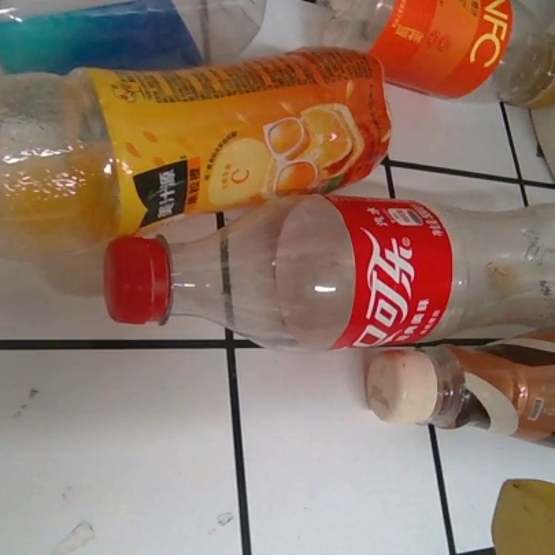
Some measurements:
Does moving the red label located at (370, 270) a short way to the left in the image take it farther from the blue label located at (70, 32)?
no
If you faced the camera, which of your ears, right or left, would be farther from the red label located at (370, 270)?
right
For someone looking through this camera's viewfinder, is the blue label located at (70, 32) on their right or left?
left
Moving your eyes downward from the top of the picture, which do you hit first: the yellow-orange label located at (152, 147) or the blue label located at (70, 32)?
the blue label
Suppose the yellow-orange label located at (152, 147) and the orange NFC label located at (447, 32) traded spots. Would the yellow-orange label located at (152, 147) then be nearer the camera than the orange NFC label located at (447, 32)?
no
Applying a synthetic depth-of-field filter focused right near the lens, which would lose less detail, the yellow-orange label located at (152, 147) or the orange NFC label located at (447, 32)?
the yellow-orange label
